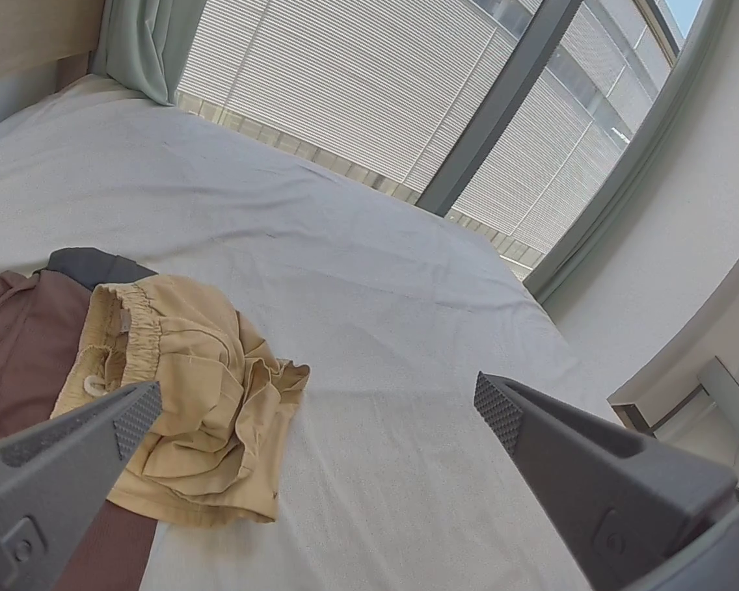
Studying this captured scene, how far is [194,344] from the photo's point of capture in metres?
0.291

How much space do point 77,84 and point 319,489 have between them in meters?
1.190

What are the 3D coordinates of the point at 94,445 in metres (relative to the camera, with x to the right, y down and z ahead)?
(-0.059, 0.038, 0.060)

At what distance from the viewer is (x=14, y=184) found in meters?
0.353

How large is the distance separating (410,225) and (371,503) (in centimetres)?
102.3

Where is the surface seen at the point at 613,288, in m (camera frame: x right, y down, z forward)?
(1.470, 0.028, 1.855)

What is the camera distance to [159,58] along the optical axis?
763mm

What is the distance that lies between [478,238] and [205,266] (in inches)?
58.34

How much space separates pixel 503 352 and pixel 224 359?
32.34 inches

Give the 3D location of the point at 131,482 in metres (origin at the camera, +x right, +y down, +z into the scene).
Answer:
(-0.210, 0.189, 0.256)

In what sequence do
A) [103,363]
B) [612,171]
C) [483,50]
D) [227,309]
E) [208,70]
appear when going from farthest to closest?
1. [612,171]
2. [483,50]
3. [208,70]
4. [227,309]
5. [103,363]

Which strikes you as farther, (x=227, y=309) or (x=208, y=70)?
(x=208, y=70)

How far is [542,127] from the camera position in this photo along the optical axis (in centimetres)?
148.4

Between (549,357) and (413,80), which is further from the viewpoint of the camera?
(413,80)

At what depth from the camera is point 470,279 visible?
122.7 cm

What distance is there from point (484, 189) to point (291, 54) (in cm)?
114.1

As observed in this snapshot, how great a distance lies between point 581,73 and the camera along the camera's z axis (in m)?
1.334

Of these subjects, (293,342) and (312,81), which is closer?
(293,342)

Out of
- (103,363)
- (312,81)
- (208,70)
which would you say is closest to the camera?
(103,363)

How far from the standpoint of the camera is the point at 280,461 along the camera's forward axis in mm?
359

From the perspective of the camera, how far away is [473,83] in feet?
4.372

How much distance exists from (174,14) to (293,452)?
47.27 inches

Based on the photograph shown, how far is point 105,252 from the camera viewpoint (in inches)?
16.46
